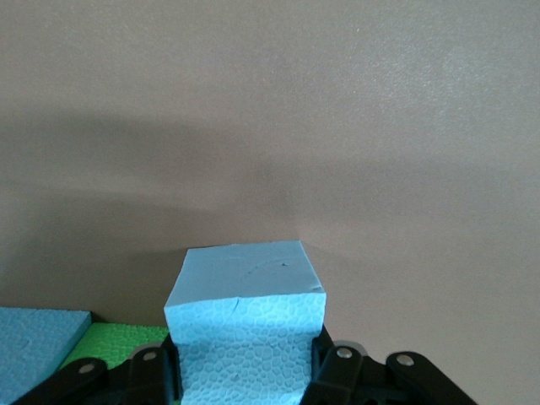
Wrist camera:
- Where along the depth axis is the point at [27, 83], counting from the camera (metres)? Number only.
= 0.147
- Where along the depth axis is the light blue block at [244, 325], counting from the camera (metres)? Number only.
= 0.120
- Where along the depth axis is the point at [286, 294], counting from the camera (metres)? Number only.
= 0.119
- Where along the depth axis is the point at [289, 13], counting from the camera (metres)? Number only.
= 0.145
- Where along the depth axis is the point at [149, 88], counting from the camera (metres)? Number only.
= 0.151
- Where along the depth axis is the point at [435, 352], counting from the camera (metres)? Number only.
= 0.202
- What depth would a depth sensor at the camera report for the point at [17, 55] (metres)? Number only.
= 0.144
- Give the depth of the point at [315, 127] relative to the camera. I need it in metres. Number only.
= 0.160
